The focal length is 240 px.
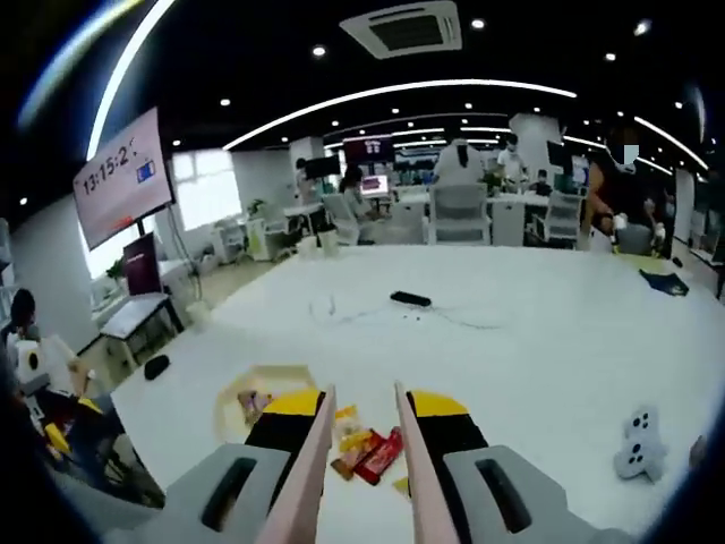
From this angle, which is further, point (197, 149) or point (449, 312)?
point (197, 149)

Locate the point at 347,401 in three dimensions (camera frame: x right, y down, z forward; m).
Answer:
(-0.032, 0.202, 0.365)

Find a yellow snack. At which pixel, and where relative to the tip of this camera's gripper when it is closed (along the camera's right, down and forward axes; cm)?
(354, 440), offset (-2.8, 16.5, 15.2)

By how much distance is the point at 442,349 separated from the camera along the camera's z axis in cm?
44.8

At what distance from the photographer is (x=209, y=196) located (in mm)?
4119

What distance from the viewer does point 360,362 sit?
1.483ft

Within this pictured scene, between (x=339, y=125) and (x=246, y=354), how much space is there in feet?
20.759

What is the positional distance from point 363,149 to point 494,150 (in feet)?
13.978

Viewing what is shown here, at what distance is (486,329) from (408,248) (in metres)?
0.639

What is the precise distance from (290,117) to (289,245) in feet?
7.866

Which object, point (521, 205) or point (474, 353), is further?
point (521, 205)

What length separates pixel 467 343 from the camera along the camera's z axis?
447 millimetres

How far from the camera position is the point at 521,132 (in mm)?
3708

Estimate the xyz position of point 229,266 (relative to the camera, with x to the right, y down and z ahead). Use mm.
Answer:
(-2627, -275, 4083)

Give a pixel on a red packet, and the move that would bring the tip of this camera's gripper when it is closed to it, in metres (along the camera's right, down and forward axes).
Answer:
(381,456), offset (0.008, 0.174, 0.126)

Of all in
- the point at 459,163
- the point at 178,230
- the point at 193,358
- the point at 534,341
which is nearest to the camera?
the point at 534,341

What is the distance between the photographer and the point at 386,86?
2789 millimetres

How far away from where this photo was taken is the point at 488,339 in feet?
1.459

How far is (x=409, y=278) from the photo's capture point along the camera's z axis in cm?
77.1

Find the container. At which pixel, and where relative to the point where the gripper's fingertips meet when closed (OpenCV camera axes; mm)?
(244,383), offset (-247, 143, 264)
